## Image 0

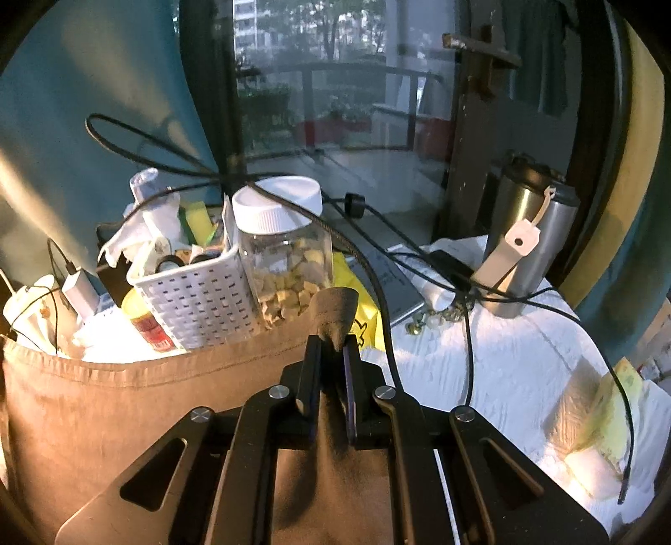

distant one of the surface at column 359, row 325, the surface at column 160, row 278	the surface at column 359, row 325
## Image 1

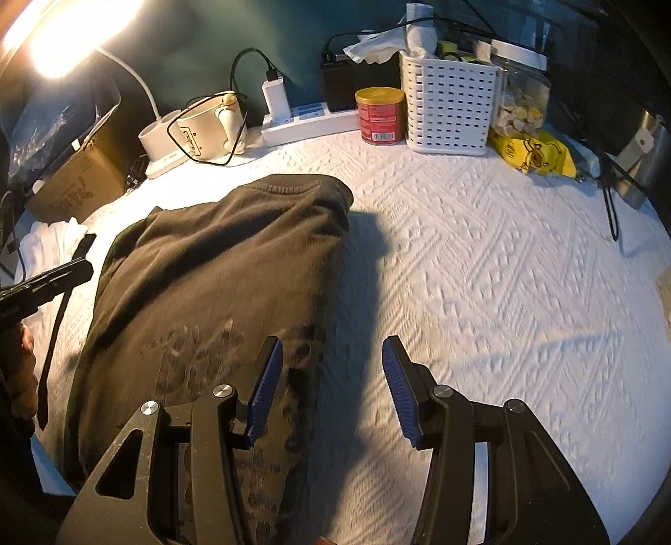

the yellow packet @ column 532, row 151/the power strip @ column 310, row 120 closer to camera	the yellow packet
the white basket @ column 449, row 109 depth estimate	0.208 metres
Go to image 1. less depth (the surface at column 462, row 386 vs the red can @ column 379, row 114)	the surface at column 462, row 386
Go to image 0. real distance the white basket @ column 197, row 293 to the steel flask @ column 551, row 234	0.301 metres
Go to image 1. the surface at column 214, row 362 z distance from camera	0.142 metres
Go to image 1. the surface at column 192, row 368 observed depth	0.142 metres
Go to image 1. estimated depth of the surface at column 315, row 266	0.159 metres
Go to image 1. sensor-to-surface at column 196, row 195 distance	0.285 metres
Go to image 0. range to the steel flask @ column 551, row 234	0.166 metres
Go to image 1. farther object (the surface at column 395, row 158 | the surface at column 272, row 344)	the surface at column 395, row 158
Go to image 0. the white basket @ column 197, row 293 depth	0.179 metres
